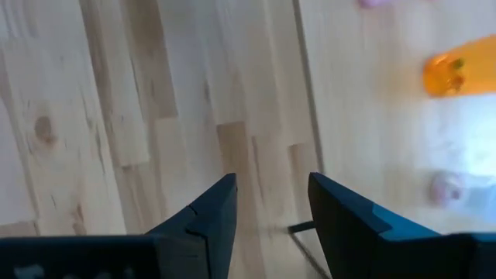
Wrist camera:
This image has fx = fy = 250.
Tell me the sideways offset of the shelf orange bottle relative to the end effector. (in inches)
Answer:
right by 6.1 in
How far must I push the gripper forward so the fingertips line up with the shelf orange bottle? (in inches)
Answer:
4.5 in
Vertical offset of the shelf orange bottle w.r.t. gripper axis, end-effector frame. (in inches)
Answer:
up by 1.5 in
